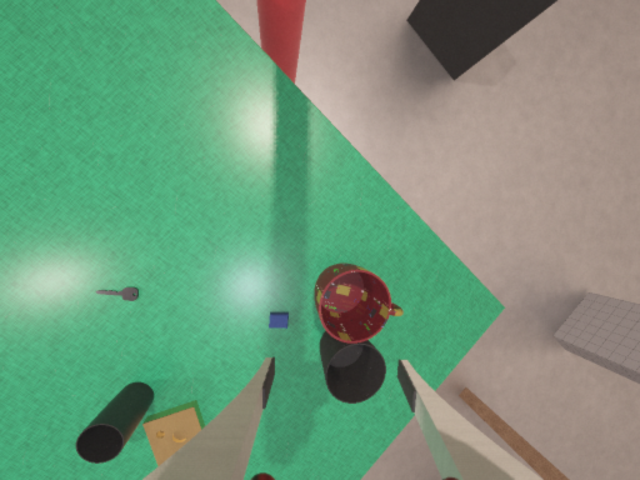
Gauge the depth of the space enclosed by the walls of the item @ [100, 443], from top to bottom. 73 millimetres.
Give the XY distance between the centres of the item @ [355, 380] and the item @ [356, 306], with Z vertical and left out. 95 millimetres.
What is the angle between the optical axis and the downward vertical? 11°.
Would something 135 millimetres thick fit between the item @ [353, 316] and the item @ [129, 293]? Yes.
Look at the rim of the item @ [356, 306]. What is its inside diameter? 91 millimetres.
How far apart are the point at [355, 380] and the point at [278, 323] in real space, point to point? 146 millimetres.
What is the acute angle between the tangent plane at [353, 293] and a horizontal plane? 0°.
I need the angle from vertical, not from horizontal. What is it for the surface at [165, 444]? 89°.
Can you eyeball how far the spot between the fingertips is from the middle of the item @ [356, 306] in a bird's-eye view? 89 millimetres.
